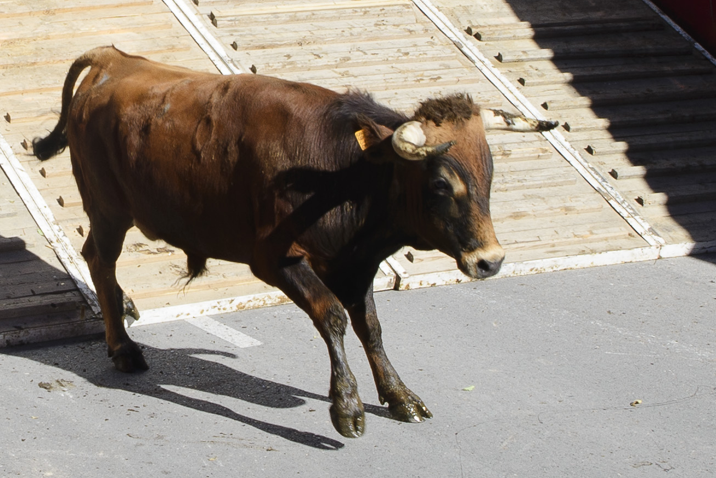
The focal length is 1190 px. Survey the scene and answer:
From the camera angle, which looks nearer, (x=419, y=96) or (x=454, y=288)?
(x=454, y=288)

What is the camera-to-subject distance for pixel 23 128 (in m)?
9.38

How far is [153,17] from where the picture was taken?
435 inches

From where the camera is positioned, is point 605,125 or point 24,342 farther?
point 605,125

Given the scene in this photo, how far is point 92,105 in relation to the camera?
7049 mm

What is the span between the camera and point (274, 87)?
252 inches

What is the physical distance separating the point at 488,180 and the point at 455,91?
479 cm

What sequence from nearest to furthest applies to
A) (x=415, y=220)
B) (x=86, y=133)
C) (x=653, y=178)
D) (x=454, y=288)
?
(x=415, y=220) < (x=86, y=133) < (x=454, y=288) < (x=653, y=178)

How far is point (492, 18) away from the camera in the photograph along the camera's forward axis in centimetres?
1205

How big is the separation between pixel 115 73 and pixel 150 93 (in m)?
0.64

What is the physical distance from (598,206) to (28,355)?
4766 mm

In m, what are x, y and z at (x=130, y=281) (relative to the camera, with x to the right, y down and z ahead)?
(-1.56, 0.29, 8.15)

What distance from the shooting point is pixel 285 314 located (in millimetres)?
7996

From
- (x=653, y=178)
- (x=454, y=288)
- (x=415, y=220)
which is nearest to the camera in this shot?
(x=415, y=220)

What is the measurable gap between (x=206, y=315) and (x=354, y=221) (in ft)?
7.25

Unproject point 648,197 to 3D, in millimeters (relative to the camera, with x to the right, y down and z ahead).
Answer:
(2389, -342, 9920)

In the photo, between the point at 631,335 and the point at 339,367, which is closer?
the point at 339,367

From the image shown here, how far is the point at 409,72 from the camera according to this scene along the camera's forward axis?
35.5ft

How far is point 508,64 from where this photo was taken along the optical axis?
11361 millimetres

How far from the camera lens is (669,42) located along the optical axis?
1213cm

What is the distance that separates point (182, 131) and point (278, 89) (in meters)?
0.58

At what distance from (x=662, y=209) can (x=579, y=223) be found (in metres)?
0.83

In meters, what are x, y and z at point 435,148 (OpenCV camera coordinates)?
(0.36, -0.42, 5.50)
